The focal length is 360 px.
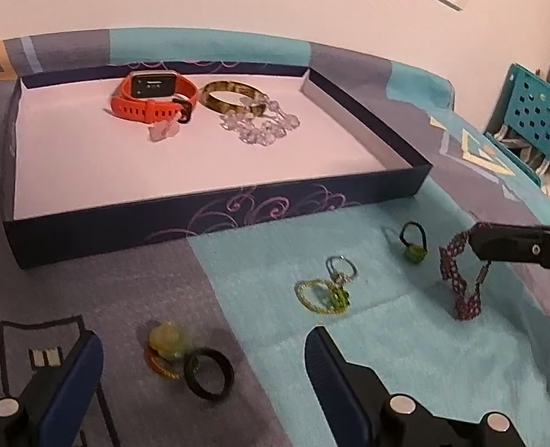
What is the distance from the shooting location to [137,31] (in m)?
0.322

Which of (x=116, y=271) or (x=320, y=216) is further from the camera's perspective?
(x=320, y=216)

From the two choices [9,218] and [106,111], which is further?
[106,111]

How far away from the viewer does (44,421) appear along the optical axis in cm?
5.8

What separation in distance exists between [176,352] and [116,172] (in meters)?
0.128

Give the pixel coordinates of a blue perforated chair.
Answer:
(540,122)

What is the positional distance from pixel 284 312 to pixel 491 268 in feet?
0.641

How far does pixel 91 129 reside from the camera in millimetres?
233

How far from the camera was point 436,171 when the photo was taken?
348 millimetres

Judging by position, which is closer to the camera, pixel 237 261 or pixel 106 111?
pixel 237 261

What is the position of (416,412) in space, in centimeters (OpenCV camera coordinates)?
(3.6, 4.4, 7.3)

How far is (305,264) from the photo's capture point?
0.198 meters

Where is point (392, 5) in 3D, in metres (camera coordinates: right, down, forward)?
(0.200, -0.334, 0.463)

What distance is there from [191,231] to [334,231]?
0.304 ft

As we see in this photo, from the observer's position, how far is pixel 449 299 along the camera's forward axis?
214 millimetres

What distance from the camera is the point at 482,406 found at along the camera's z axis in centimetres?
15.9

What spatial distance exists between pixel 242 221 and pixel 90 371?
0.408 feet

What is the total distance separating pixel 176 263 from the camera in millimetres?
172
